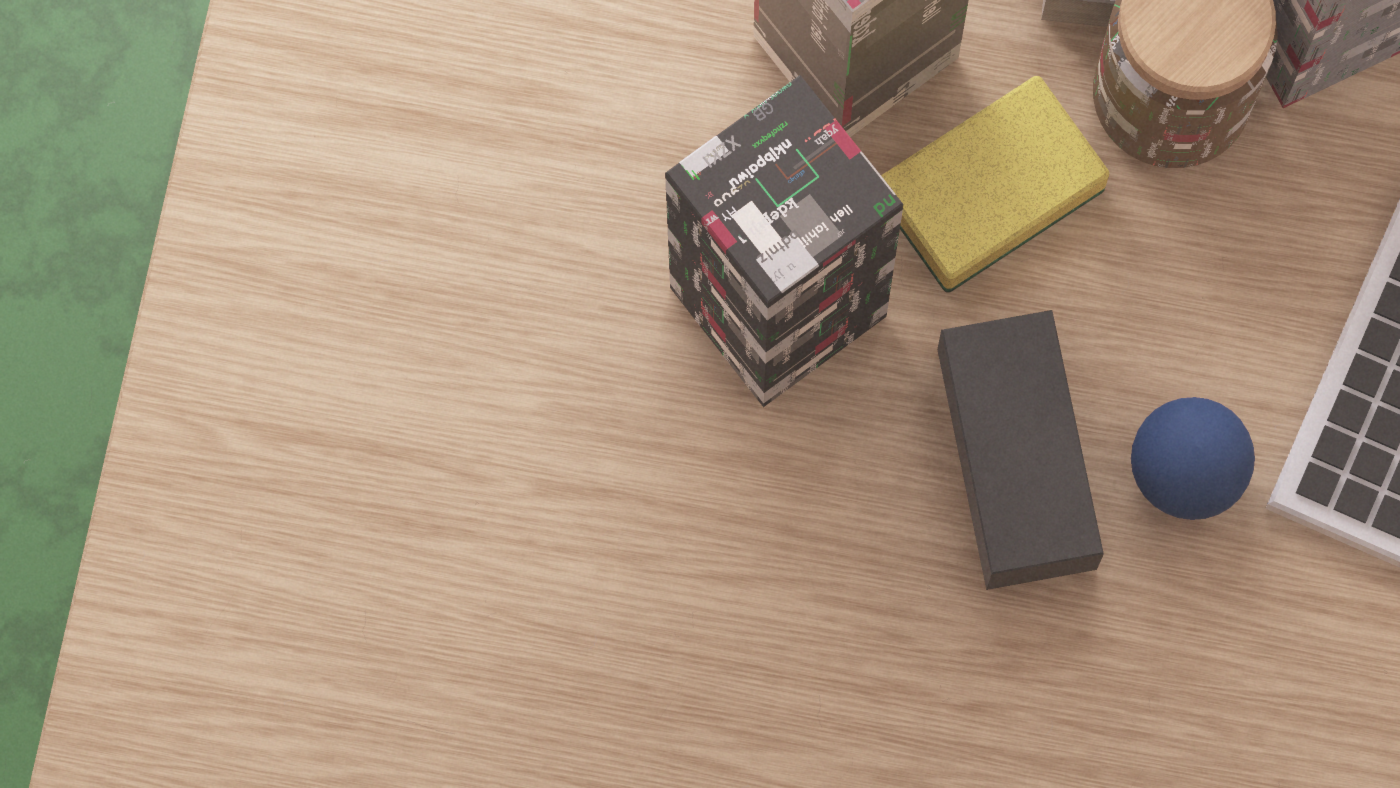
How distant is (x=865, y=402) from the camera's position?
1966 mm

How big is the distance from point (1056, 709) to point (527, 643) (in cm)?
24.6

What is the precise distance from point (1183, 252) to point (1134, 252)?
23 millimetres

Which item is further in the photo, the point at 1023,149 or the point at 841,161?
the point at 1023,149

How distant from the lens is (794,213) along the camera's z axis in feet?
5.873

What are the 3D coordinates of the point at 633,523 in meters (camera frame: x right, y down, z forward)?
(-0.031, 0.060, 1.953)

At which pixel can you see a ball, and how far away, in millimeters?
(1192, 458), 1902 millimeters

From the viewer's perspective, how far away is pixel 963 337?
6.345ft

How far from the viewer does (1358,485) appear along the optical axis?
76.30 inches

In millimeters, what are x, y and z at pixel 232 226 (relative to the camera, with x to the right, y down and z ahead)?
(-222, -80, 1988)

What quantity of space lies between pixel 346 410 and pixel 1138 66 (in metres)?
0.404

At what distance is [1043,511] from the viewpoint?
191.4 cm

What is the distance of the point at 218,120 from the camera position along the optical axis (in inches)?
78.76

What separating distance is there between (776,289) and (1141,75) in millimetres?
224

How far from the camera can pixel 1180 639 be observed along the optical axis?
1.939 meters

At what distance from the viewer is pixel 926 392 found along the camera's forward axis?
1.967 m

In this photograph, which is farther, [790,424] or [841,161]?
[790,424]
